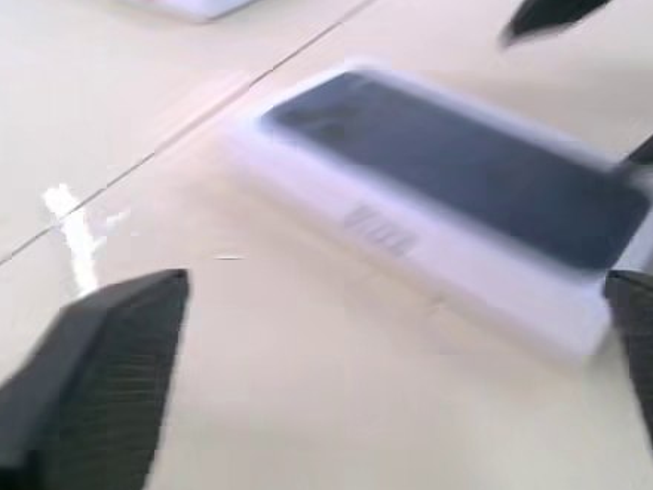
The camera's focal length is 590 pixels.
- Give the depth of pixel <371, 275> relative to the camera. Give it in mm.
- It's 222 millimetres away.
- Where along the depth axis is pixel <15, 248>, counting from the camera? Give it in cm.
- Around 23.1 centimetres.
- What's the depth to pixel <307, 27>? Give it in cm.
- Around 40.5 centimetres.
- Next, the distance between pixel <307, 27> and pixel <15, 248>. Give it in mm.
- They're about 256 millimetres apart.
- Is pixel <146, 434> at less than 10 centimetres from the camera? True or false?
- true
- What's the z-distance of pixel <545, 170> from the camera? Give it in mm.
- 241 millimetres, roughly.
